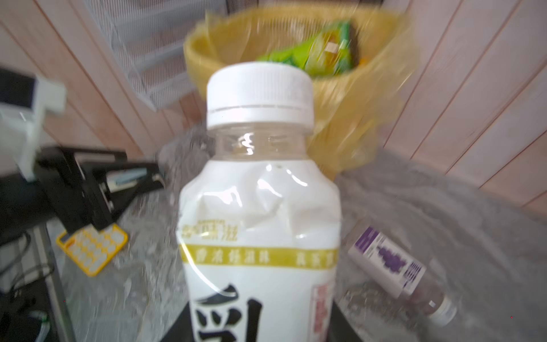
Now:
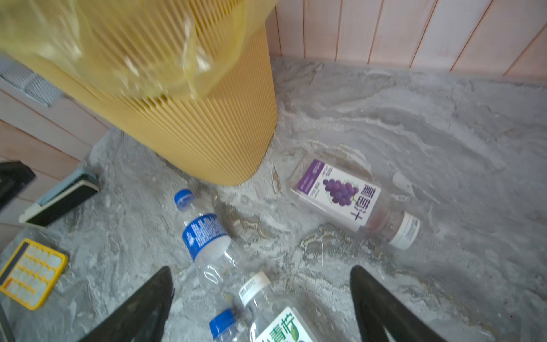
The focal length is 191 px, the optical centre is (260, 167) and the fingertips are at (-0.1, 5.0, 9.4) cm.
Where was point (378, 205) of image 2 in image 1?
[423, 281]
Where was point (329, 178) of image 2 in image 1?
[381, 245]
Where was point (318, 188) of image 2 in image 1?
[372, 251]
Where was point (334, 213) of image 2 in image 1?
[382, 276]
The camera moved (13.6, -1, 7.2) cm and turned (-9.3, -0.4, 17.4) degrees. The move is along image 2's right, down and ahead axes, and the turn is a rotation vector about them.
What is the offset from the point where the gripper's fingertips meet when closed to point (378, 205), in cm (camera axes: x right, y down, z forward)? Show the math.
Match in image 1: (423, 281)
Lens distortion: small
With the camera's turn undone = (423, 281) rotated by (9.3, 0.4, -17.4) degrees = (437, 194)
Shift in x = 437 − 378 = 59 px
Pixels from centre = 437 − 260 = 177 px
Depth = (focal length × move right − pixels from centre × move ahead) / shift = (191 × 13.6 − 177 × 7.2) / 59 = (2597.6 − 1274.4) / 59 = 1323.2 / 59 = 22.4 cm
Right of the camera ≈ 13.9 cm
Down from the camera ≈ 4.2 cm
Offset = (right, down, depth) − fingertips = (13.9, 4.2, 22.4) − (-0.1, 5.0, 9.4) = (14.0, -0.8, 13.0) cm
If I closed now, would that point be between the fingertips? no
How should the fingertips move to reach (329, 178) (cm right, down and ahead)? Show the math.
Match in image 1: (381, 245)
Lens distortion: small
With the camera's turn undone = (381, 245) rotated by (9.3, 0.4, -17.4) degrees = (391, 174)
Shift in x = 391 − 329 = 62 px
Pixels from centre = 391 − 260 = 131 px
Depth = (focal length × move right − pixels from centre × move ahead) / shift = (191 × 13.6 − 131 × 7.2) / 62 = (2597.6 − 943.2) / 62 = 1654.4 / 62 = 26.7 cm
Right of the camera = (x − centre x) × depth / focal length = (329 − 260) × 26.7 / 191 = 9.6 cm
Down from the camera = (y − centre y) × depth / focal length = (178 − 167) × 26.7 / 191 = 1.5 cm
Offset = (right, down, depth) − fingertips = (9.6, 1.5, 26.7) − (-0.1, 5.0, 9.4) = (9.7, -3.5, 17.3) cm
If I closed now, would that point be between the fingertips? no
